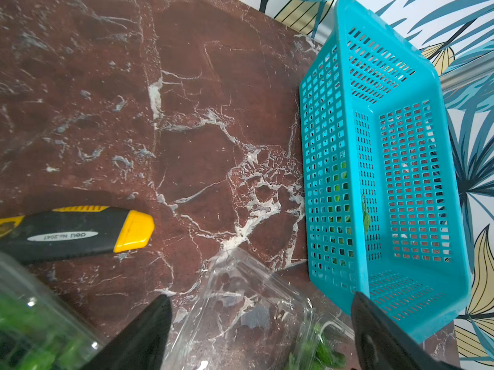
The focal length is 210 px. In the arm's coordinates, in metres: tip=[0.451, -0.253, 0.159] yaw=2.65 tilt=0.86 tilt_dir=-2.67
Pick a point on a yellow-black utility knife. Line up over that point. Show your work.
Yellow-black utility knife: pixel (66, 233)
Going straight down, the gripper lands at: (185, 263)
Gap right in the image ≈ -0.090 m
Gap up in the image ≈ 0.029 m
Image right, in the arm's axes = (cos(yaw), sin(yaw)) = (cos(2.65), sin(2.65)) = (-0.882, 0.472)
Image up, in the arm's axes = (-sin(yaw), cos(yaw)) = (-0.472, -0.882)
Move = gap right × image right + gap up × image up = -0.090 × (-0.882, 0.472) + 0.029 × (-0.472, -0.882) = (0.066, -0.068) m
Goal = tip + move = (0.451, -0.253) + (0.066, -0.068) = (0.517, -0.321) m
Length of the move = √(0.066² + (-0.068)²) = 0.095 m
Lined up before the move (within 0.02 m)? 0.095 ≥ 0.02, so no
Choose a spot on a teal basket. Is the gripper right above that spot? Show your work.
Teal basket: pixel (377, 152)
Going straight down, the gripper lands at: (185, 263)
Gap right in the image ≈ 0.347 m
Gap up in the image ≈ 0.169 m
Image right, in the arm's axes = (cos(yaw), sin(yaw)) = (cos(2.65), sin(2.65)) = (-0.882, 0.472)
Image up, in the arm's axes = (-sin(yaw), cos(yaw)) = (-0.472, -0.882)
Move = gap right × image right + gap up × image up = 0.347 × (-0.882, 0.472) + 0.169 × (-0.472, -0.882) = (-0.386, 0.015) m
Goal = tip + move = (0.451, -0.253) + (-0.386, 0.015) = (0.065, -0.238) m
Length of the move = √((-0.386)² + 0.015²) = 0.386 m
Lined up (within 0.02 m)? 0.386 ≥ 0.02, so no
